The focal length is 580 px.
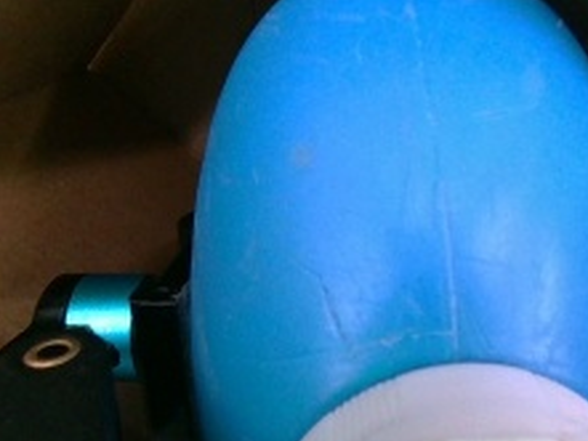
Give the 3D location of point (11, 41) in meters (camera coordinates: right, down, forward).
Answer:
(-0.059, -0.038, 0.128)

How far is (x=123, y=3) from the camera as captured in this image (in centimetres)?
19.5

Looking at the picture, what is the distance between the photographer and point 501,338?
6.5cm

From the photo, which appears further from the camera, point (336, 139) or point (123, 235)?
point (123, 235)

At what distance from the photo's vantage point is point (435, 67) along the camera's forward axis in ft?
0.235

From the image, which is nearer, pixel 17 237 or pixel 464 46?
pixel 464 46

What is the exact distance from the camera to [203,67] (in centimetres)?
20.9

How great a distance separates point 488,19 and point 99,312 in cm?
6.6

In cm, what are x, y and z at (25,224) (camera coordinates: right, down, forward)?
(-5.3, 0.1, 12.0)

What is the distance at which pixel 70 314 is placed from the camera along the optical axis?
83mm

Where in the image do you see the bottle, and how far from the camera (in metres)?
(411, 163), 0.069 metres

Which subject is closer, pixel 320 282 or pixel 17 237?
pixel 320 282

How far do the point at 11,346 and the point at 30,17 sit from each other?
3.11 inches

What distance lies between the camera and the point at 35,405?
0.066 metres

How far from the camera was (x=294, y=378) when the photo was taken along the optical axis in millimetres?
69

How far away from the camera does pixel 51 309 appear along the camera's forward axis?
8.3 cm

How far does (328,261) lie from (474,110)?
2.6cm

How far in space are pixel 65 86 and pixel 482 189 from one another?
0.505 feet
